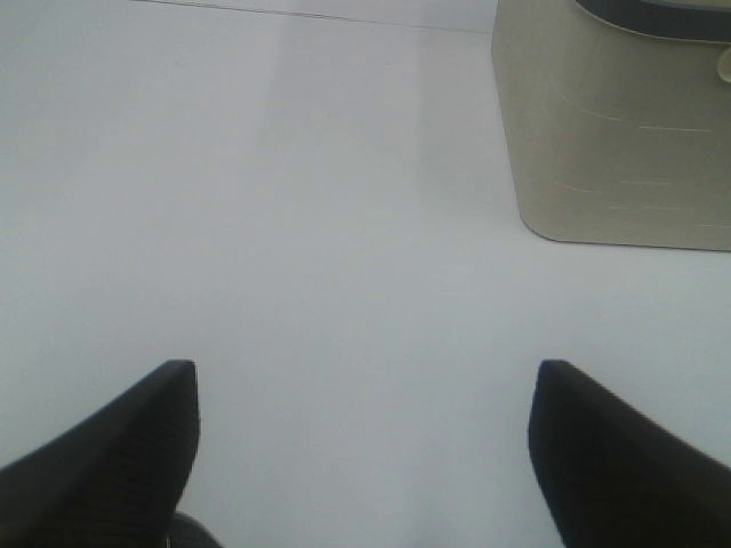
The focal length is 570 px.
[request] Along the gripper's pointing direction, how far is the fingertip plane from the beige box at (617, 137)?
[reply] The axial distance from the jaws to the beige box at (617, 137) is 27.5 centimeters.
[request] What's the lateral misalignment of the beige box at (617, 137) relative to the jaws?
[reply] The side-to-side move that centers the gripper on the beige box at (617, 137) is 17.0 centimeters to the right.
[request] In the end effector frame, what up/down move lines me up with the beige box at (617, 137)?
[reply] The up/down move of the end effector in its own frame that lines it up with the beige box at (617, 137) is 0.9 centimeters up.
